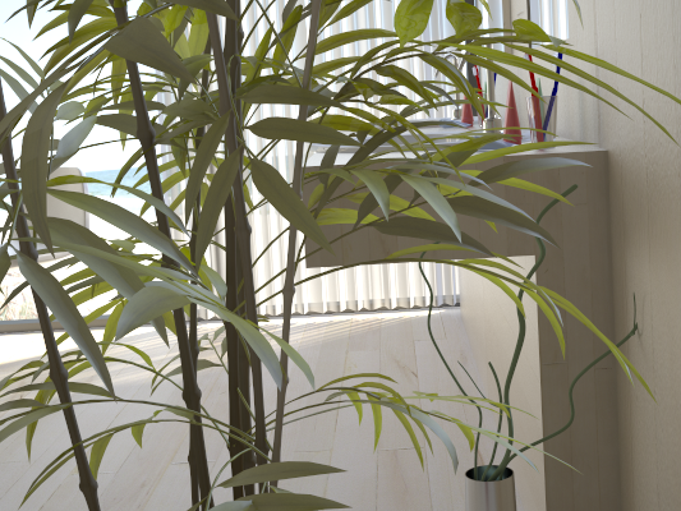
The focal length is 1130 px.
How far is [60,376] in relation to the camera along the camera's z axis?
836mm

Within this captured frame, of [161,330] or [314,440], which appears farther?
[314,440]

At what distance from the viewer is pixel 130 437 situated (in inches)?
123

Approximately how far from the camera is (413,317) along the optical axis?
4.46 metres

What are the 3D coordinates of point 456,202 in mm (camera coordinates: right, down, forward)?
(85, -39, 818)

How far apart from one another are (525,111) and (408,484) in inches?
42.0

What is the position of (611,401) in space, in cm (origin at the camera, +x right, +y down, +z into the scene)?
(48, 26, 198)

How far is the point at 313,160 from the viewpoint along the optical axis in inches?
83.0

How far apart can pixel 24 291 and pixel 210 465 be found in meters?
12.5

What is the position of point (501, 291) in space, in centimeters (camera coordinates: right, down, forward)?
(38, 8, 262)

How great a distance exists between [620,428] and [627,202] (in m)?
0.43

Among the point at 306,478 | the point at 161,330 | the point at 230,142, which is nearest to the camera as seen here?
the point at 161,330

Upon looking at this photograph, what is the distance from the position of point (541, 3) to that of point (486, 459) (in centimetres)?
110

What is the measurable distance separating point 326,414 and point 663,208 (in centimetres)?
181

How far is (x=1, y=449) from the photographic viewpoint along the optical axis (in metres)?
3.12

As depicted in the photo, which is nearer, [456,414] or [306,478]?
[306,478]

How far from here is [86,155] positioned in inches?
579

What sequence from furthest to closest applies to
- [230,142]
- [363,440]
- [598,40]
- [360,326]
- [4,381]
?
[360,326] > [363,440] > [598,40] > [4,381] > [230,142]

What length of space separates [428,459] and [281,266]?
1.83 metres

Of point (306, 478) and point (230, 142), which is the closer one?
point (230, 142)

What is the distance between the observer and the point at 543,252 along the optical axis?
167 centimetres

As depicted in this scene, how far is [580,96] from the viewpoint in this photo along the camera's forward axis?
2.15 metres

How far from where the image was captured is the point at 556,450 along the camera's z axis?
2.00 metres
